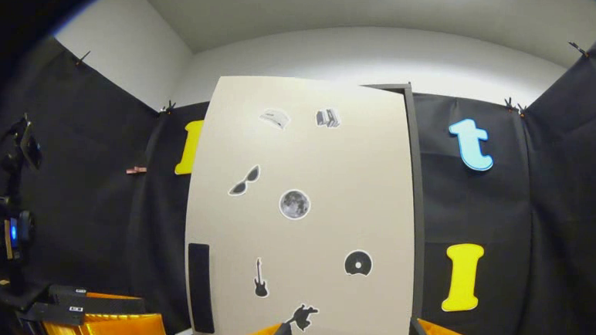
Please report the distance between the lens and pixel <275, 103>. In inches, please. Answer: 16.6in
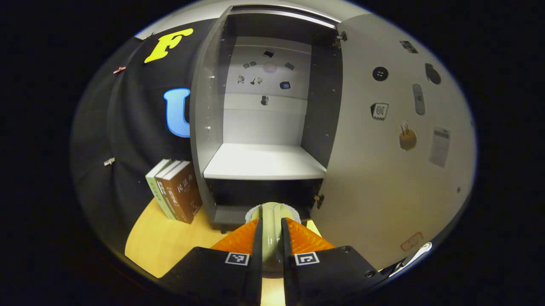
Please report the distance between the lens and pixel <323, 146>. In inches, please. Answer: 16.7in
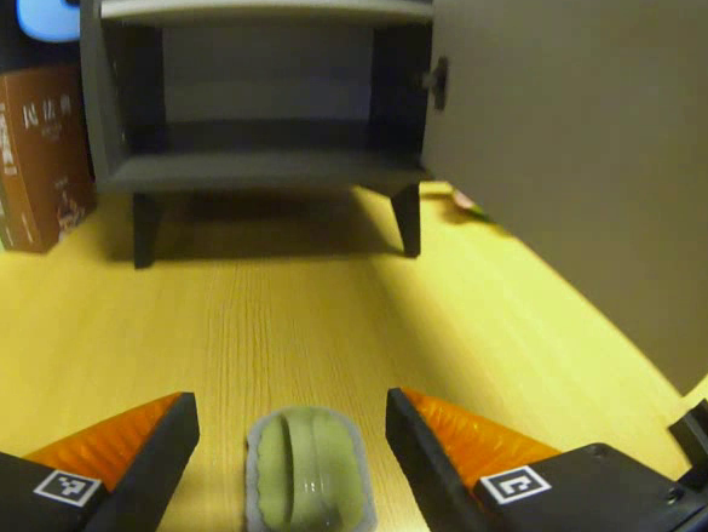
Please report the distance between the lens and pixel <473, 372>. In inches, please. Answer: 12.6in
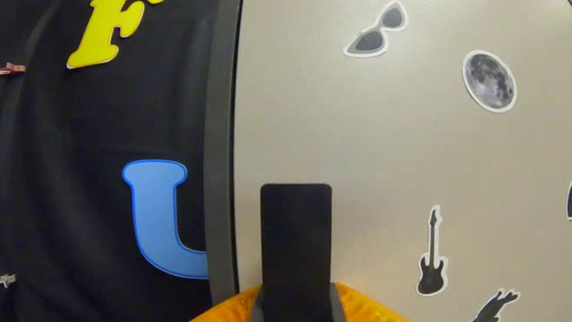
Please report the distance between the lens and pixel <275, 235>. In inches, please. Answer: 4.3in
